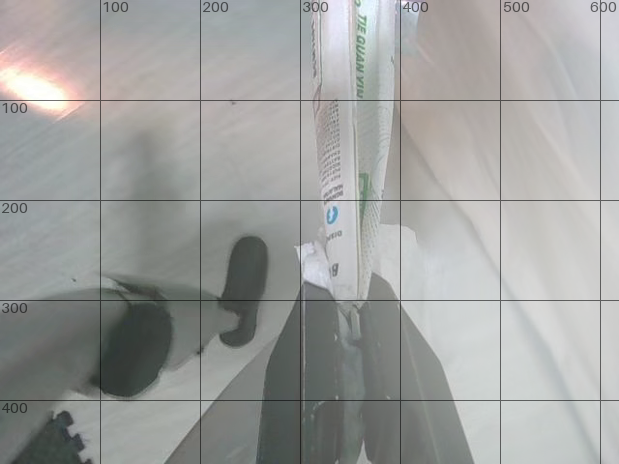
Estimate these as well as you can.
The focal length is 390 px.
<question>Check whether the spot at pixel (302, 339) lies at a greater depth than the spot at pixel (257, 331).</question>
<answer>nope</answer>
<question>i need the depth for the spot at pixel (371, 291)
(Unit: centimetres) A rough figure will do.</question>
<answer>around 8 cm</answer>
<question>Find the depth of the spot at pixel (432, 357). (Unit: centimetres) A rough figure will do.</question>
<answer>around 7 cm</answer>
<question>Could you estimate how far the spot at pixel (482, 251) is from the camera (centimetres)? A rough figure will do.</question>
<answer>around 62 cm</answer>
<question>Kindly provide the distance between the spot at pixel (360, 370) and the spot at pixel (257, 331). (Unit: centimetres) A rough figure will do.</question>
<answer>around 66 cm</answer>
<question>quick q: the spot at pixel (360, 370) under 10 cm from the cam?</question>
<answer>yep</answer>
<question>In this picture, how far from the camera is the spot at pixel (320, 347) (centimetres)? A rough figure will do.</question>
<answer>around 7 cm</answer>
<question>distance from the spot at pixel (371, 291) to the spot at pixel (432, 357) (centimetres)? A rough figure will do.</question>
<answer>around 2 cm</answer>
